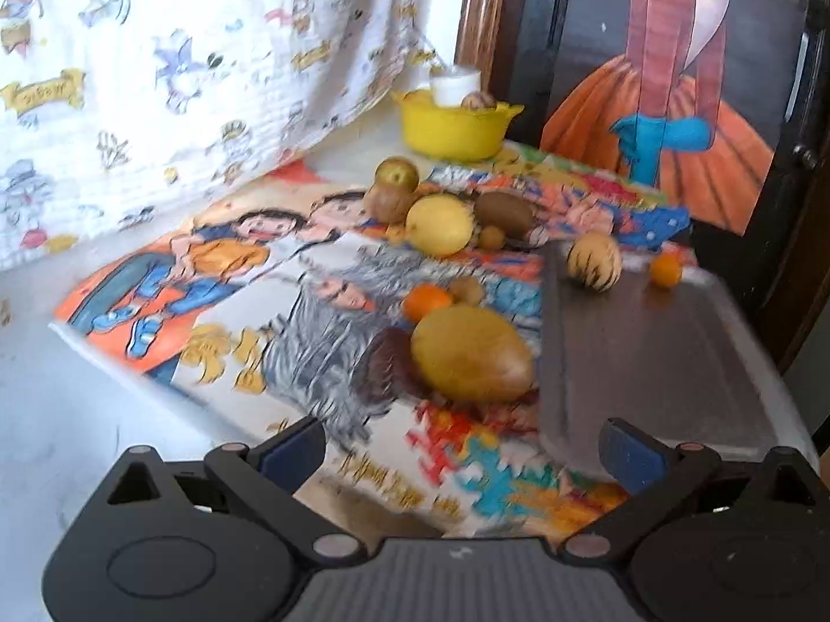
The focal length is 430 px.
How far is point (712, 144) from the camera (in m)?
0.851
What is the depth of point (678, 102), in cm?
82.2
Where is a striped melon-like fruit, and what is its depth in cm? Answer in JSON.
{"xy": [595, 260], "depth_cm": 35.8}
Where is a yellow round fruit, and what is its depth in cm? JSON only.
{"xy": [440, 224], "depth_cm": 36.2}
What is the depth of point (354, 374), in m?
0.231
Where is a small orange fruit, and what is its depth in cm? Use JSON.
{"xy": [665, 269], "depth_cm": 38.8}
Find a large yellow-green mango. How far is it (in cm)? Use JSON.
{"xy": [472, 353], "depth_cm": 21.8}
